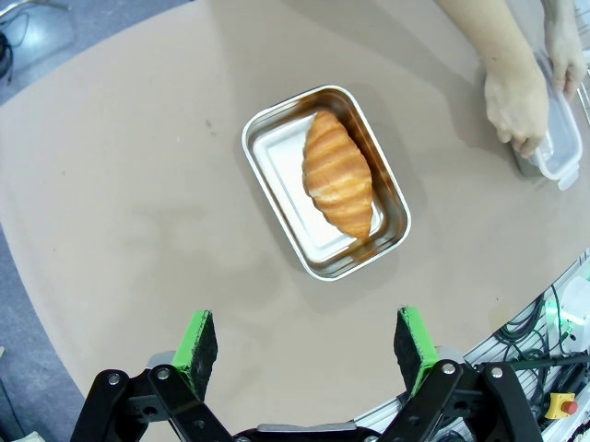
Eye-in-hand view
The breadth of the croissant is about 7.1 centimeters.
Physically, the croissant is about 12.6 centimeters in length.
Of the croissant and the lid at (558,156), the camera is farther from the lid.
